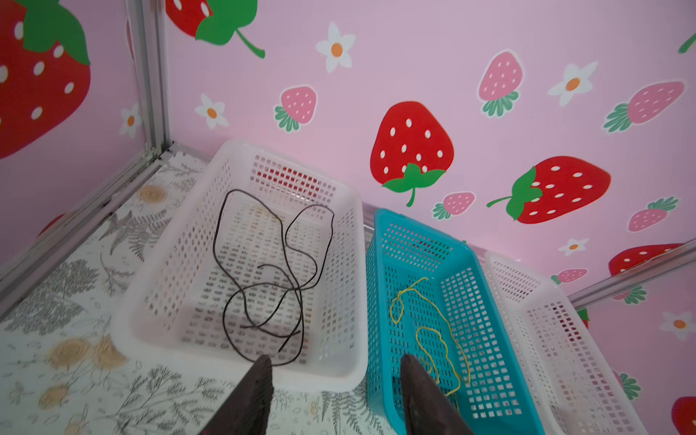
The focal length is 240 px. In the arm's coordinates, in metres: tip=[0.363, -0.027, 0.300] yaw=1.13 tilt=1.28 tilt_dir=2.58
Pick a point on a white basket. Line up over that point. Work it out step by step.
White basket: pixel (168, 319)
Going straight down, the gripper lands: below the image
Gap right in the image ≈ -0.116 m
Gap up in the image ≈ 0.110 m
Image right, in the arm's axes = (cos(yaw), sin(yaw)) = (cos(1.13), sin(1.13)) = (0.427, 0.904)
Image up, in the arm's axes = (-sin(yaw), cos(yaw)) = (-0.904, 0.427)
Move = gap right × image right + gap up × image up = -0.116 × (0.427, 0.904) + 0.110 × (-0.904, 0.427) = (-0.149, -0.058) m
Target = tip + move = (0.363, -0.027) + (-0.149, -0.058) = (0.214, -0.085) m
Length of the move = √((-0.149)² + (-0.058)²) = 0.160 m
Lined up before moving (within 0.02 m)? 0.160 ≥ 0.02, so no
